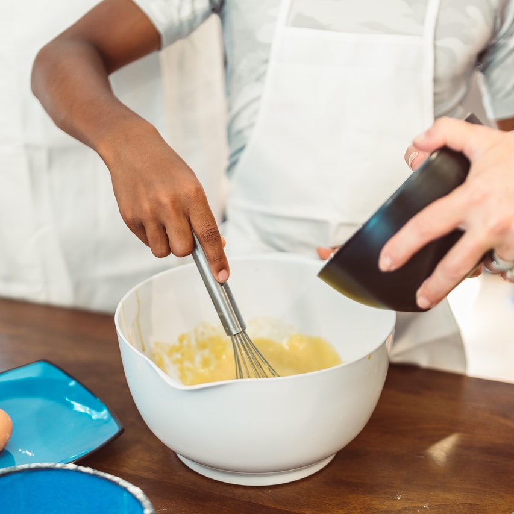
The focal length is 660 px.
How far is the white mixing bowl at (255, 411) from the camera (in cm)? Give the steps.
Edges: (115, 329), (394, 329)
True size: about 26.4 cm
Size in pixels = 394 - 115 = 279 px
Distance from the camera = focal length * true size / size in pixels = 660 * 26.4 / 279 = 62.5 cm
